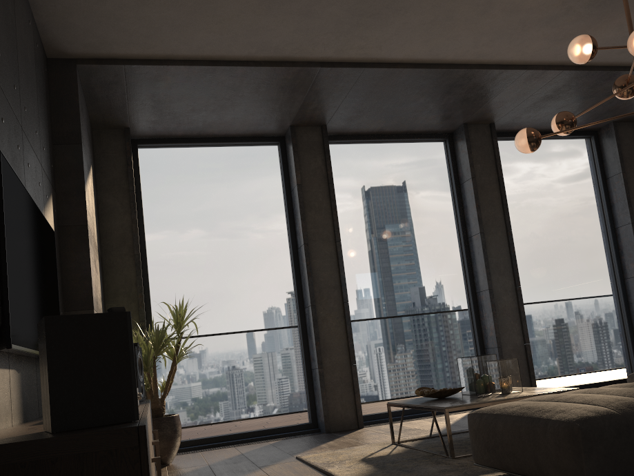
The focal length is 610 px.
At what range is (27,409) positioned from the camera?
2654 millimetres

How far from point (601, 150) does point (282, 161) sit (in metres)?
3.88

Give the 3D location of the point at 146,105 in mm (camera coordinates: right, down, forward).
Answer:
(-1468, -1132, 5328)

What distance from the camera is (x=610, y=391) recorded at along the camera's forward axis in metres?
2.74

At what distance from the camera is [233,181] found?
20.3 ft

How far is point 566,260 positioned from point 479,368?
3417mm

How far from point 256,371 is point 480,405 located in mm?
2743

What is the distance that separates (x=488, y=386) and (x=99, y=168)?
12.6 ft

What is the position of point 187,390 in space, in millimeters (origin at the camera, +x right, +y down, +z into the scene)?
(-1209, 1430, 5593)

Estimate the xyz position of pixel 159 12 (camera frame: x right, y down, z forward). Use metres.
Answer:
(-1.04, -1.48, 4.14)

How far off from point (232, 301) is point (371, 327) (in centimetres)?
145

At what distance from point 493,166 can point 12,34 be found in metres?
4.93

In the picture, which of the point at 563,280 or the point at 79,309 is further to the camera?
the point at 563,280

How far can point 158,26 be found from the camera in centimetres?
429

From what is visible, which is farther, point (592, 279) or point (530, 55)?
point (592, 279)

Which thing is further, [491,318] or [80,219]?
[491,318]

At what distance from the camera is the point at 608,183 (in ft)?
23.9

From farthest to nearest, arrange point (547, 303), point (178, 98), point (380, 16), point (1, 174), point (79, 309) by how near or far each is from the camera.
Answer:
1. point (547, 303)
2. point (178, 98)
3. point (380, 16)
4. point (79, 309)
5. point (1, 174)

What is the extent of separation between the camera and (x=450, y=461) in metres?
3.37

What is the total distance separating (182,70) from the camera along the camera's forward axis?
4.82 m

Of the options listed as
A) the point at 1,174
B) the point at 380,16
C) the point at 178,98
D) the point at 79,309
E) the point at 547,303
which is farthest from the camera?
the point at 547,303

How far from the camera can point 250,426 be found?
5.67 metres

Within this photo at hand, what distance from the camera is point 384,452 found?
12.9 feet
